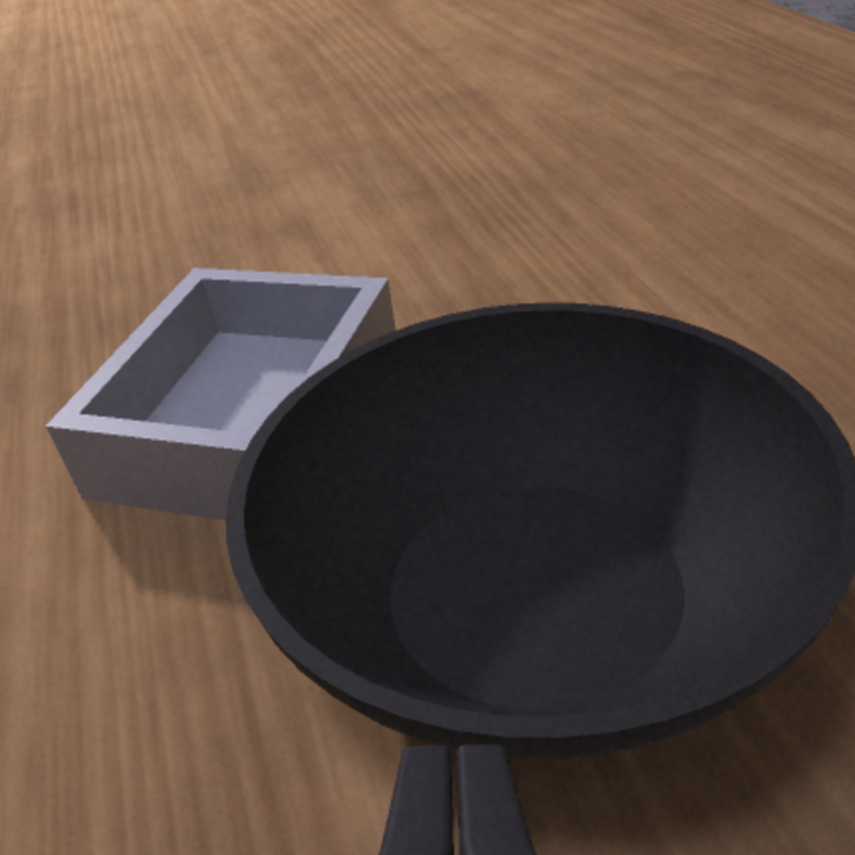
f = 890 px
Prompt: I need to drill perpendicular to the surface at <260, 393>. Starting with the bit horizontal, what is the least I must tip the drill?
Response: 90 degrees

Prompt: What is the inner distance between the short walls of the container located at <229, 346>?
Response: 95 mm

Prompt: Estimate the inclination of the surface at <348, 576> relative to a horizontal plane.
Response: 44 degrees

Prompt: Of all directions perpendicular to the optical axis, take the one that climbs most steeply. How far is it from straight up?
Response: 38 degrees

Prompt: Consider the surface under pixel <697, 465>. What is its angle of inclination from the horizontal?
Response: 49 degrees

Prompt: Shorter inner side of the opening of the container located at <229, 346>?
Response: 74 mm

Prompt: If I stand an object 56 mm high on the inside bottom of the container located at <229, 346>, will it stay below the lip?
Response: no

